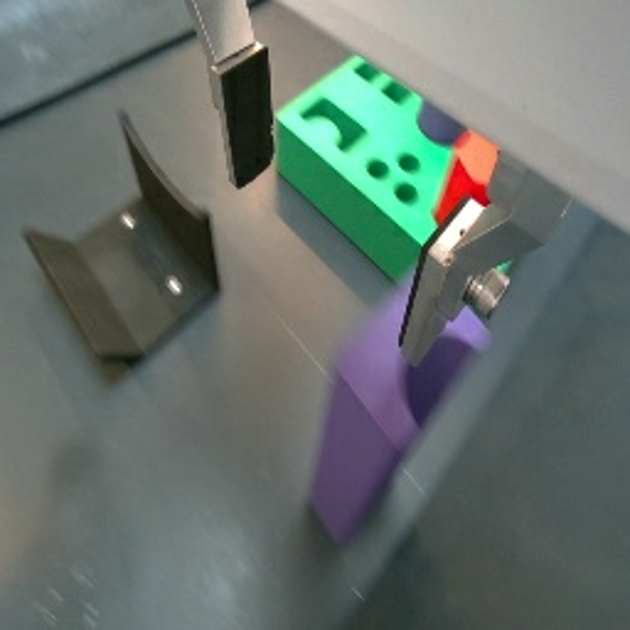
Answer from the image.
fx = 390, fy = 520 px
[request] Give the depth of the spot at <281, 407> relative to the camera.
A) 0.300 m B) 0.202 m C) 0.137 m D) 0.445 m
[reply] A
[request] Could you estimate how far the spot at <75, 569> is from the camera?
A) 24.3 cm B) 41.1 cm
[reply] A
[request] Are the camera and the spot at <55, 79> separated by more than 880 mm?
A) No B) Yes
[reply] A
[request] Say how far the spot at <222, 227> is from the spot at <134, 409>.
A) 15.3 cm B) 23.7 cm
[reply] A
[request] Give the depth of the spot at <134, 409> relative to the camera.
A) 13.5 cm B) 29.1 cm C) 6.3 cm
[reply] B
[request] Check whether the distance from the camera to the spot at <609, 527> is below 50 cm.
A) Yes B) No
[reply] A
